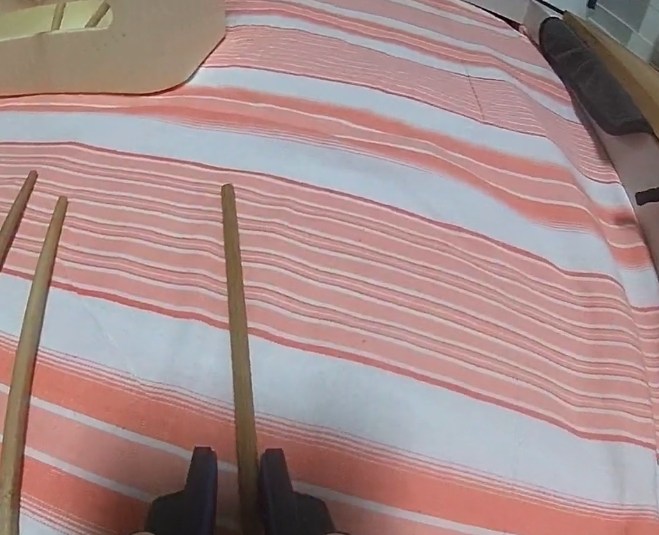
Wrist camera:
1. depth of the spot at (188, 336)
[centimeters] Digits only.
14.1
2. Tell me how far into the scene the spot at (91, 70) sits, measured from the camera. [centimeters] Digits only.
21.6
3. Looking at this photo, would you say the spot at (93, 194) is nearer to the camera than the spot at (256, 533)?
No
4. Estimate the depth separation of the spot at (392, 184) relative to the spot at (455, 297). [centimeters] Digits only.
3.5
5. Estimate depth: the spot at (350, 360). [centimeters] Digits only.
14.7
